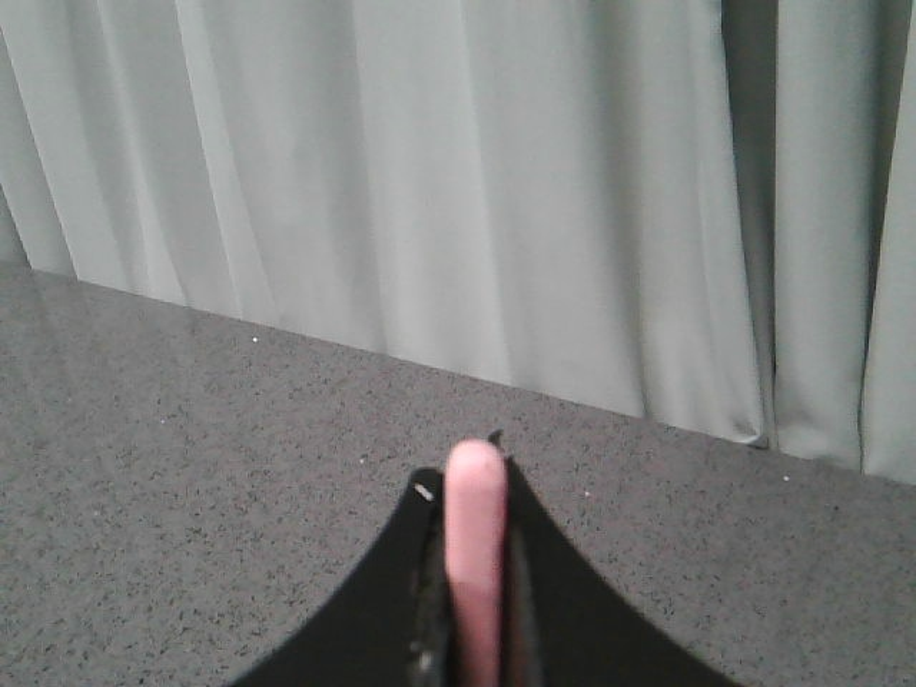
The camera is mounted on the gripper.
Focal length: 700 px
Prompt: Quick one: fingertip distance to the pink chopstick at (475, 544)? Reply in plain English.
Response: 2.9 cm.

